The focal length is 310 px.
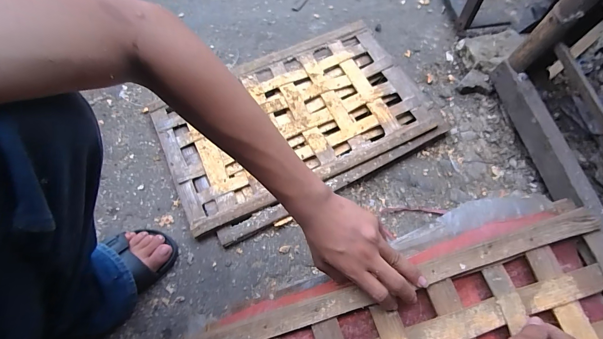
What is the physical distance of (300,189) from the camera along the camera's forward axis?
1.103 feet

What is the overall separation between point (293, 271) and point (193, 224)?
0.20 m

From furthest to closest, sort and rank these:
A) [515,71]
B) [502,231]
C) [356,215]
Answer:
[515,71]
[502,231]
[356,215]

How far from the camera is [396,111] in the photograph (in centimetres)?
68.1

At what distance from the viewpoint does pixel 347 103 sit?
0.68 metres

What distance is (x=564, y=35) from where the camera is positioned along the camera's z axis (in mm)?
534

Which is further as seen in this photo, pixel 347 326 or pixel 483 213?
pixel 483 213

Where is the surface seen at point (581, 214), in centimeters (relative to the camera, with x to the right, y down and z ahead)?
(37.4, 6.0, 40.7)

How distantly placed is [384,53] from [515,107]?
0.994ft

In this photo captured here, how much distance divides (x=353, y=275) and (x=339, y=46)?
58.8 centimetres

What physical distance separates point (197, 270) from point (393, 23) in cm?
74.3

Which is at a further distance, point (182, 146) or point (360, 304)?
point (182, 146)

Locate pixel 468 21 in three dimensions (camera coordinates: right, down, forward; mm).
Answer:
(400, -354, 731)

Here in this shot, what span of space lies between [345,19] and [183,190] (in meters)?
0.59

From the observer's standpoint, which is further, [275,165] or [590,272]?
[590,272]

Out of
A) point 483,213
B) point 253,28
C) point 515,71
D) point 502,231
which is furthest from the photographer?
point 253,28

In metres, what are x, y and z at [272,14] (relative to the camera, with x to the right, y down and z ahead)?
(-0.078, -0.411, 0.809)

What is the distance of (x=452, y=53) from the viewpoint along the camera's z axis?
76.7cm

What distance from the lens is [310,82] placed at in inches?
27.83

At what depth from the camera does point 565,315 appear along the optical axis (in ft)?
1.21

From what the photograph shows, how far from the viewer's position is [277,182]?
328 mm

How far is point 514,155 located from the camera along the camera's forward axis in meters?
0.65

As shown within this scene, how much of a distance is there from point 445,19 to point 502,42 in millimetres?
162
